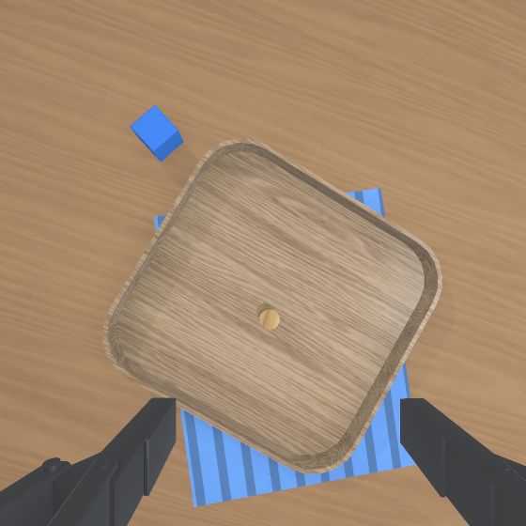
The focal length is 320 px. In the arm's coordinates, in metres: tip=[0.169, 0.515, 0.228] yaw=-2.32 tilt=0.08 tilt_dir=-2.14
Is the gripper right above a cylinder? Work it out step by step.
Cylinder: at (268, 316)
Where the gripper would land: (259, 326)
Gap right in the picture ≈ 0.006 m
Gap up in the picture ≈ 0.022 m
Picture right, in the arm's axes = (cos(yaw), sin(yaw)) = (cos(-2.32), sin(-2.32)) = (-0.681, -0.732)
Picture up, in the arm's axes = (-sin(yaw), cos(yaw)) = (0.732, -0.681)
Move = gap right × picture right + gap up × picture up = 0.006 × (-0.681, -0.732) + 0.022 × (0.732, -0.681) = (0.012, -0.019) m
Goal = tip + move = (0.169, 0.515) + (0.012, -0.019) = (0.181, 0.496) m
Distance to move = √(0.012² + (-0.019)²) = 0.022 m
Lined up (within 0.02 m)? 0.022 ≥ 0.02, so no
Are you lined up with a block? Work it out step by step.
Block: at (157, 132)
Where the gripper would land: (259, 326)
Gap right in the picture ≈ -0.110 m
Gap up in the picture ≈ 0.212 m
Picture right, in the arm's axes = (cos(yaw), sin(yaw)) = (cos(-2.32), sin(-2.32)) = (-0.681, -0.732)
Picture up, in the arm's axes = (-sin(yaw), cos(yaw)) = (0.732, -0.681)
Move = gap right × picture right + gap up × picture up = -0.110 × (-0.681, -0.732) + 0.212 × (0.732, -0.681) = (0.230, -0.064) m
Goal = tip + move = (0.169, 0.515) + (0.230, -0.064) = (0.399, 0.451) m
Distance to move = √(0.230² + (-0.064)²) = 0.239 m
Lined up (within 0.02 m)? 0.239 ≥ 0.02, so no
